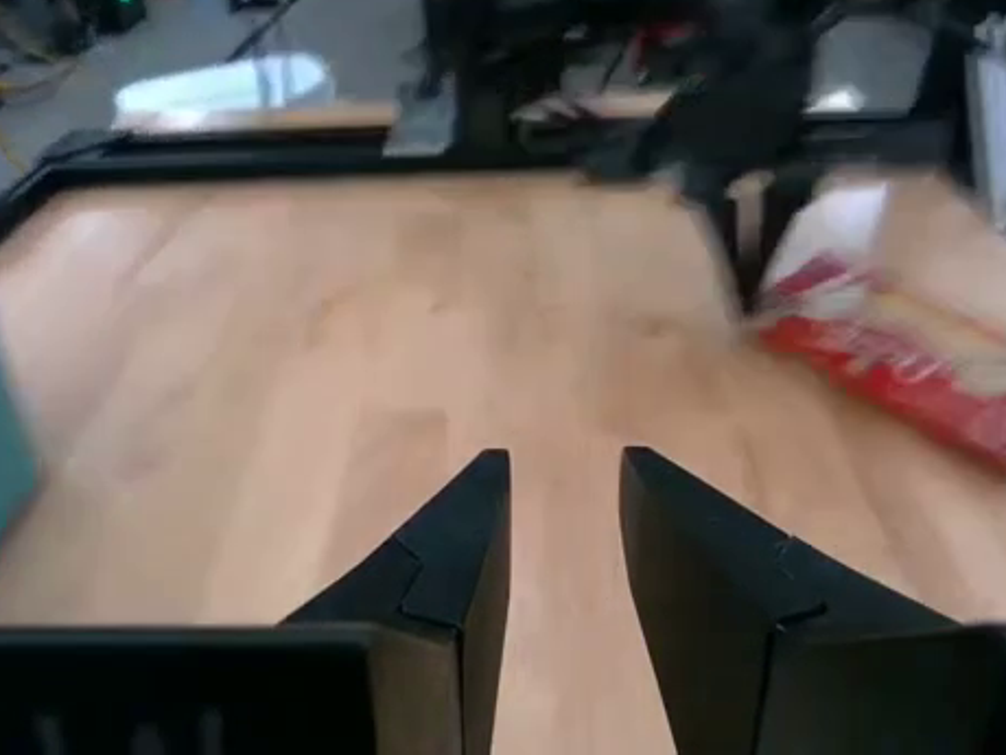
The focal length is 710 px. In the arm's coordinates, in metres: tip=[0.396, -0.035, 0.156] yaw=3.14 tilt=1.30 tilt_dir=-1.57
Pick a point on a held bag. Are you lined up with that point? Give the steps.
Held bag: pixel (934, 373)
Going straight down, the gripper lands: below the picture
Gap right in the picture ≈ 0.205 m
Gap up in the picture ≈ 0.211 m
Picture right, in the arm's axes = (cos(yaw), sin(yaw)) = (cos(3.14), sin(3.14)) = (-1.000, 0.002)
Picture up, in the arm's axes = (-sin(yaw), cos(yaw)) = (-0.002, -1.000)
Move = gap right × picture right + gap up × picture up = 0.205 × (-1.000, 0.002) + 0.211 × (-0.002, -1.000) = (-0.205, -0.211) m
Goal = tip + move = (0.396, -0.035) + (-0.205, -0.211) = (0.191, -0.246) m
Distance to move = √((-0.205)² + (-0.211)²) = 0.294 m
Lined up (within 0.02 m)? 0.294 ≥ 0.02, so no
